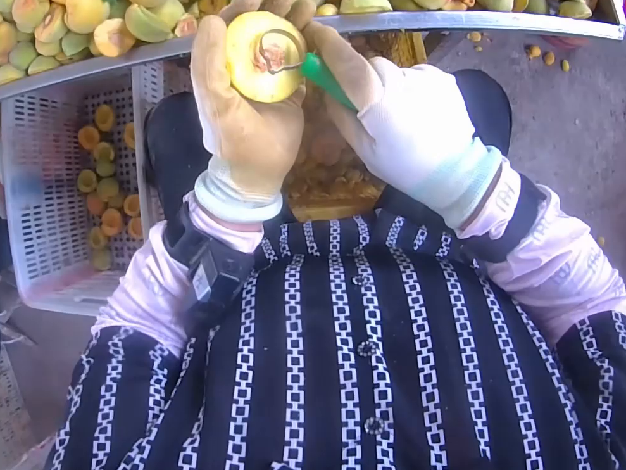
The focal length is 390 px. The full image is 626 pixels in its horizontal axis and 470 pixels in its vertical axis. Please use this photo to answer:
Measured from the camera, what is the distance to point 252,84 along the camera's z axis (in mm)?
243

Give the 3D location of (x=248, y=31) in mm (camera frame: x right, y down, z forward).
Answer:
(-39, -132, 226)

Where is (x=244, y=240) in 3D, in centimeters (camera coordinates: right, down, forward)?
(-5.2, 0.5, 29.0)

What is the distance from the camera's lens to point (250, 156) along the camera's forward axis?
252mm

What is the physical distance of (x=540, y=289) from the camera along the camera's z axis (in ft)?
0.888

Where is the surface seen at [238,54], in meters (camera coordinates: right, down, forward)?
(-0.045, -0.117, 0.229)

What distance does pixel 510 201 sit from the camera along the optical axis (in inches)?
9.75

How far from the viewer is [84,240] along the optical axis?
0.916m

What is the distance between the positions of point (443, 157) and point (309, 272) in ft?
0.445

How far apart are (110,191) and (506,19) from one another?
0.923 metres

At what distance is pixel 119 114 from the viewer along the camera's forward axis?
88.0 centimetres

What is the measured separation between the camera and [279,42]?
0.243 m

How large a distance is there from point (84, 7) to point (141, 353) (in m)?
0.389

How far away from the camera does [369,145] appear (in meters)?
0.259

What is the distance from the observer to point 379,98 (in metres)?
0.229
